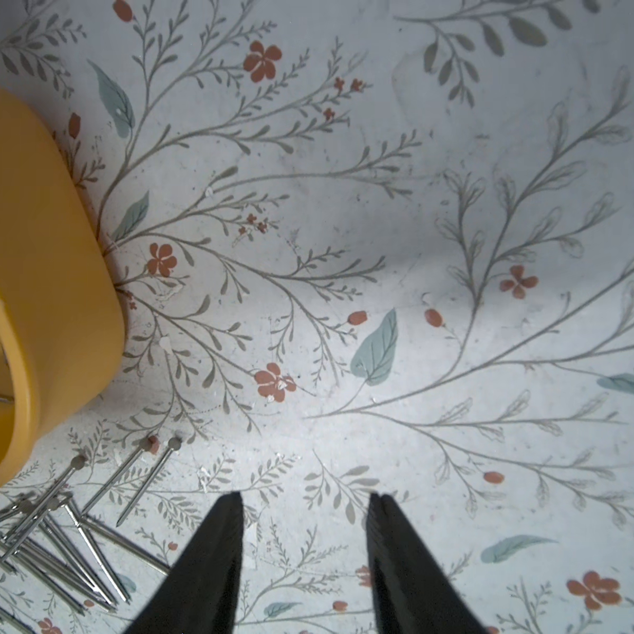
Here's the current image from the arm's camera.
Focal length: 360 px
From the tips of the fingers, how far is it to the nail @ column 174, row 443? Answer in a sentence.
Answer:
Measured from the fingertips, the nail @ column 174, row 443 is 117 millimeters away.
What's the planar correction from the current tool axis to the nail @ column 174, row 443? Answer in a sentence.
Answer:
To center the nail @ column 174, row 443 on the tool axis, the gripper moves 72 millimeters to the left and 54 millimeters down.
